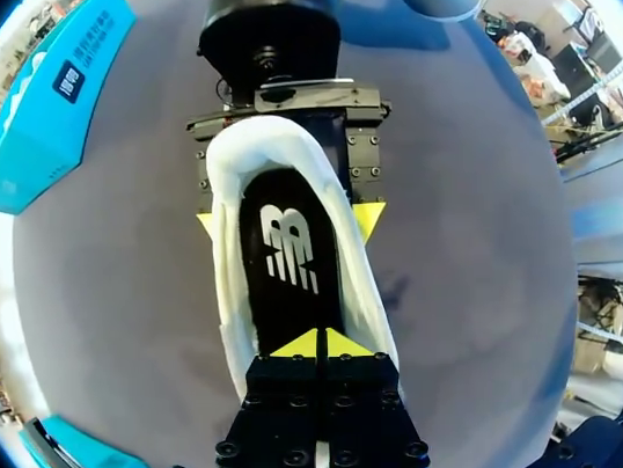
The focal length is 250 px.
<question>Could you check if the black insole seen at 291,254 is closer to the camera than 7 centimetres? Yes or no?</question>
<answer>No.</answer>
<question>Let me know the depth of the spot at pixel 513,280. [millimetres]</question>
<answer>184 millimetres.</answer>
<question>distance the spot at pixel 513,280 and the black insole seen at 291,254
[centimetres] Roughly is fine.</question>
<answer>22 centimetres.</answer>
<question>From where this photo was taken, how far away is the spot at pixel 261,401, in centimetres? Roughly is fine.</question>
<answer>7 centimetres.</answer>
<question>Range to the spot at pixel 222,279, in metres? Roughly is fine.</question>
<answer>0.11 metres.</answer>
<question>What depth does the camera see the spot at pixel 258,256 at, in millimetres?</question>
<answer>150 millimetres.</answer>
